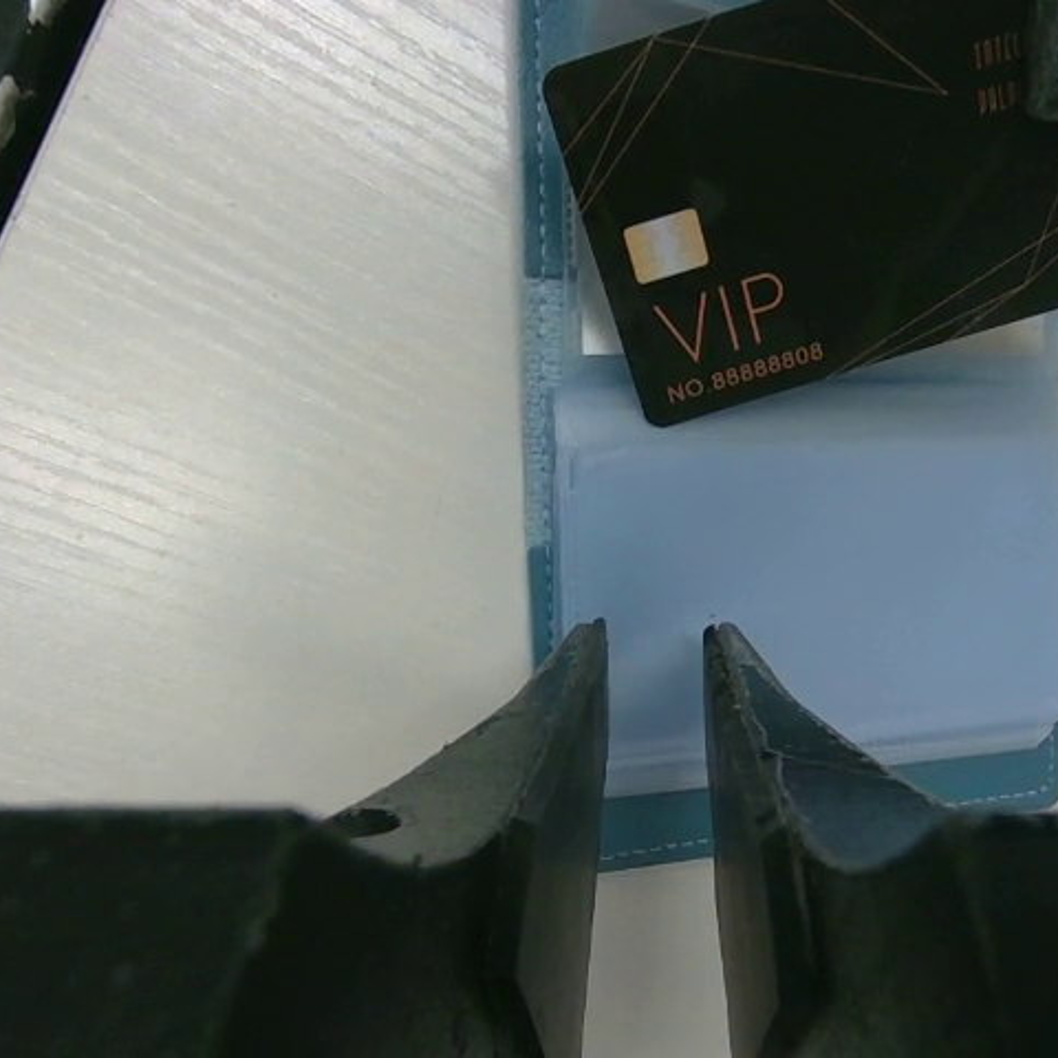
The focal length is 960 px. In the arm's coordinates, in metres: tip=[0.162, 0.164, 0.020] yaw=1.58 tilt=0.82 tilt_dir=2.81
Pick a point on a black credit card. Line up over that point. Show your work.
Black credit card: pixel (840, 210)
Spot straight below the gripper: (643, 633)
Gap right in the image ≈ 0.023 m
Gap up in the image ≈ 0.064 m
Image right, in the arm's axes = (cos(yaw), sin(yaw)) = (cos(1.58), sin(1.58)) = (-0.009, 1.000)
Image up, in the arm's axes = (-sin(yaw), cos(yaw)) = (-1.000, -0.009)
Move = gap right × image right + gap up × image up = 0.023 × (-0.009, 1.000) + 0.064 × (-1.000, -0.009) = (-0.064, 0.022) m
Goal = tip + move = (0.162, 0.164) + (-0.064, 0.022) = (0.098, 0.186) m
Length of the move = √((-0.064)² + 0.022²) = 0.068 m
Lined up before the move (within 0.02 m)? 0.068 ≥ 0.02, so no
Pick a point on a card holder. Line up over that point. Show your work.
Card holder: pixel (845, 516)
Spot straight below the gripper: (643, 633)
Gap right in the image ≈ 0.035 m
Gap up in the image ≈ 0.019 m
Image right, in the arm's axes = (cos(yaw), sin(yaw)) = (cos(1.58), sin(1.58)) = (-0.009, 1.000)
Image up, in the arm's axes = (-sin(yaw), cos(yaw)) = (-1.000, -0.009)
Move = gap right × image right + gap up × image up = 0.035 × (-0.009, 1.000) + 0.019 × (-1.000, -0.009) = (-0.019, 0.035) m
Goal = tip + move = (0.162, 0.164) + (-0.019, 0.035) = (0.143, 0.199) m
Length of the move = √((-0.019)² + 0.035²) = 0.040 m
Lined up before the move (within 0.02 m)? 0.040 ≥ 0.02, so no
